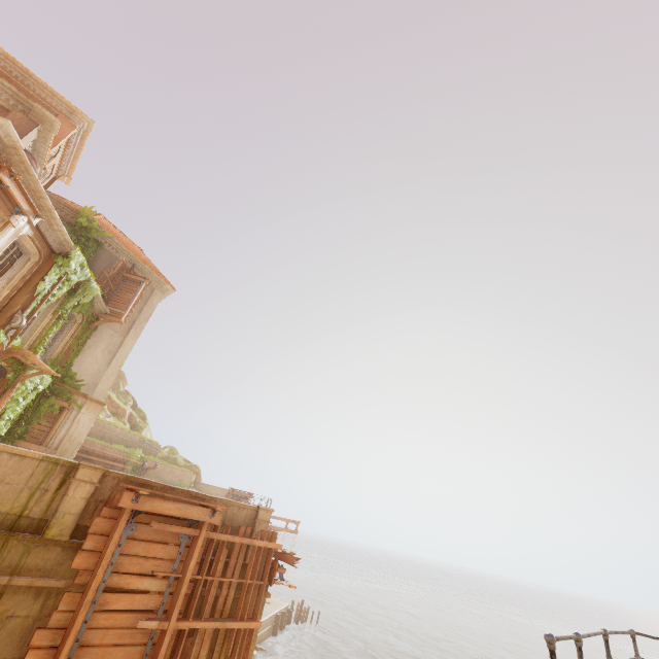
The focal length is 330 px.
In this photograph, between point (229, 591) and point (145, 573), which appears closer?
point (145, 573)

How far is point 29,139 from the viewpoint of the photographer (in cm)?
1344

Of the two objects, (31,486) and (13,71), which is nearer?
(31,486)

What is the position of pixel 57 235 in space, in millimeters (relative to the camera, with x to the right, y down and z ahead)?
(-11133, -3851, 13469)

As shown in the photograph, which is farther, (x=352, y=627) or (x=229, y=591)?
(x=352, y=627)

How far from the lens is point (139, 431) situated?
34.7 m

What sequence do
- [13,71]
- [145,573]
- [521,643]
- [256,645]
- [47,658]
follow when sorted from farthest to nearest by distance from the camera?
1. [521,643]
2. [256,645]
3. [13,71]
4. [145,573]
5. [47,658]

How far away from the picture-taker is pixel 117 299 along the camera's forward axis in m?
19.5

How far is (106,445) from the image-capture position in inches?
933

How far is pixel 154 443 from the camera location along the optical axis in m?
28.8

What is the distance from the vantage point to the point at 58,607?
261 inches

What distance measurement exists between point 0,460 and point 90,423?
13.0 m

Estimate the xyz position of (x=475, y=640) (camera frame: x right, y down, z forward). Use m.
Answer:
(20.23, 43.25, 45.75)

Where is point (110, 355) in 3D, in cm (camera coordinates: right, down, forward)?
(-1282, 154, 1931)

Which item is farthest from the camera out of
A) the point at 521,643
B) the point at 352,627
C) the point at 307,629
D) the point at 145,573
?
the point at 521,643

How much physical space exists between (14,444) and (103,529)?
1194cm

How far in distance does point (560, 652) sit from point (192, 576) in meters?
72.7

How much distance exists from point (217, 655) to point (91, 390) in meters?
15.0

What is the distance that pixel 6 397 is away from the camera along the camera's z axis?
13.6 metres

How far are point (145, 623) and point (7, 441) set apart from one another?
12.4 m

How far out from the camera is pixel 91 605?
22.9 feet

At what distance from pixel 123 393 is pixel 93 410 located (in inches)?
879

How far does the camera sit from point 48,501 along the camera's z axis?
7098 millimetres
